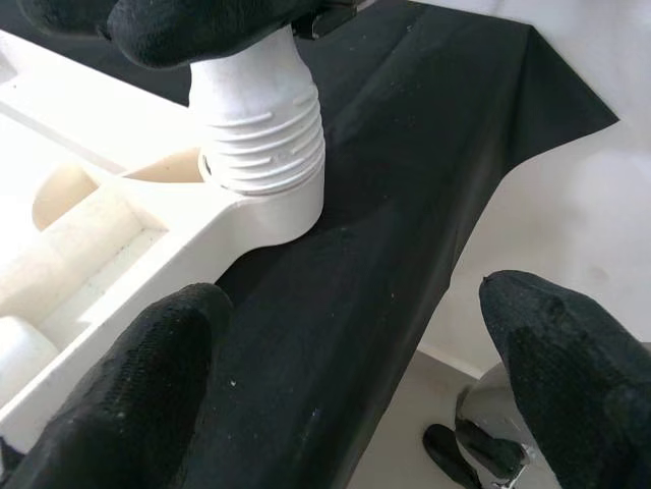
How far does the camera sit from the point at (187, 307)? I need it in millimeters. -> Estimated at 84 mm.
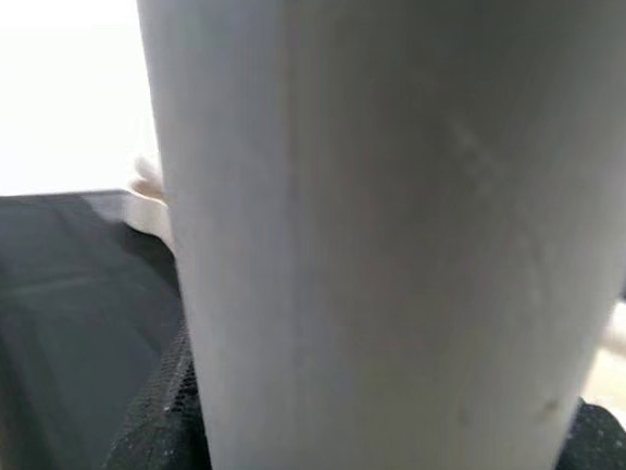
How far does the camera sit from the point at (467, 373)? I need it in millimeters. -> Estimated at 58 mm.
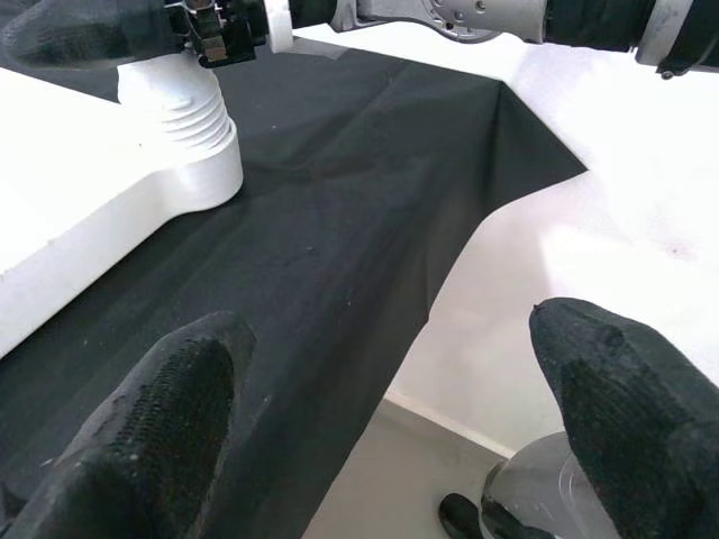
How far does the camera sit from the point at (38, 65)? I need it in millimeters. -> Estimated at 192 mm.
